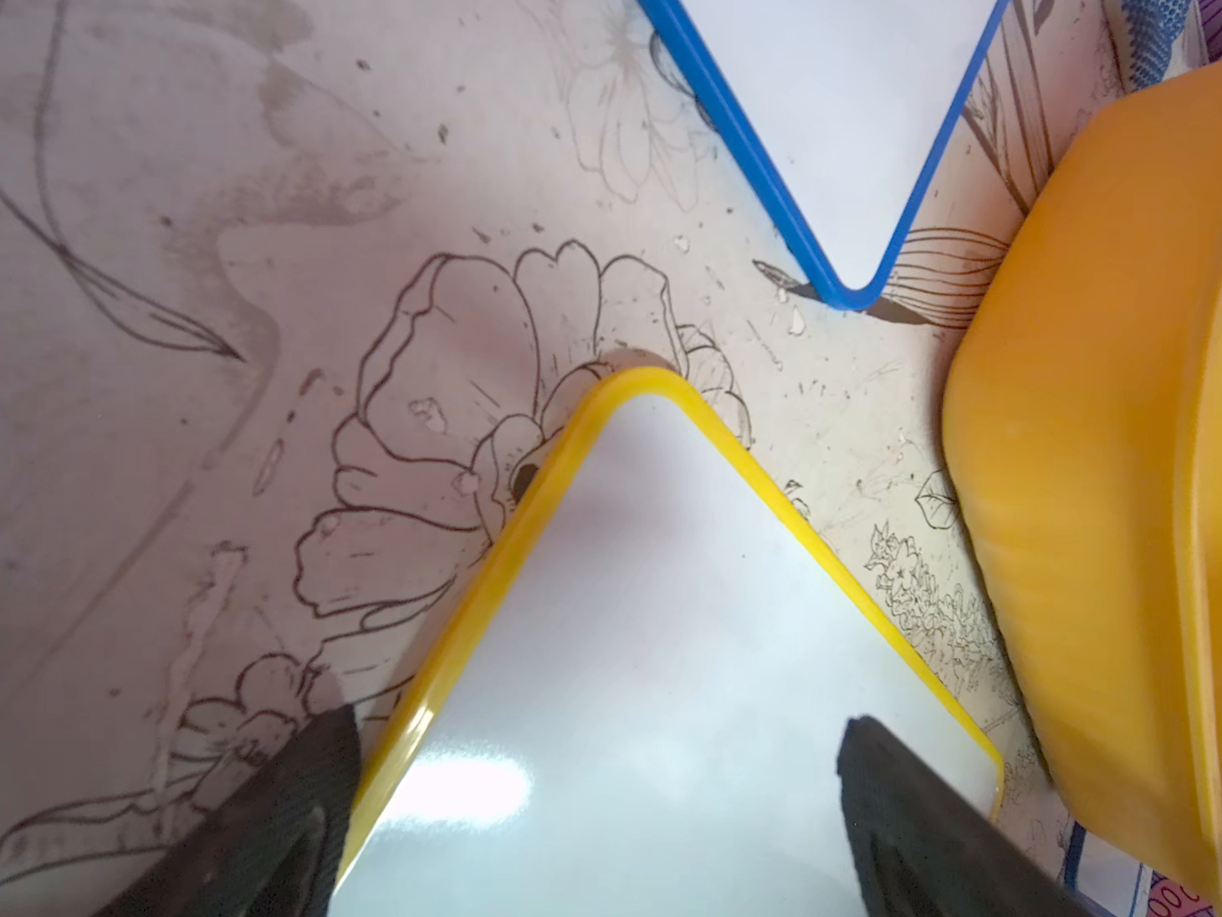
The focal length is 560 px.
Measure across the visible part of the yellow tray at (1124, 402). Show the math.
True span: about 30.0 cm
Edge pixels: (1103, 837), (1142, 92)
Span in the image = sqrt((1142 - 1103)^2 + (837 - 92)^2) = 746 px
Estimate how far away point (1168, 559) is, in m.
0.158
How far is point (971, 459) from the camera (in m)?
0.193
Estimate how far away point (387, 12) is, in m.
0.089
